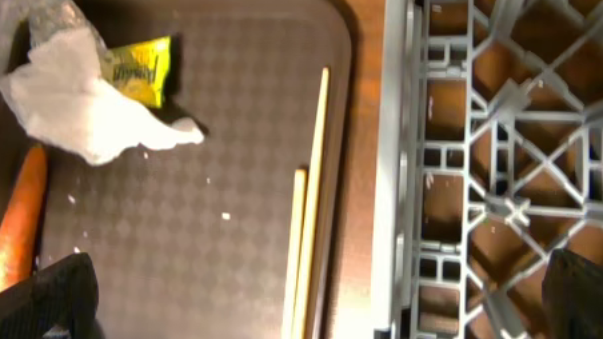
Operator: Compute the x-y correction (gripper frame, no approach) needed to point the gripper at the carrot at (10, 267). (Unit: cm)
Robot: 24.5 to the left; 16.4 down
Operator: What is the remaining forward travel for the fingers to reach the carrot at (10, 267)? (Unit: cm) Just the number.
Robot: 18.5
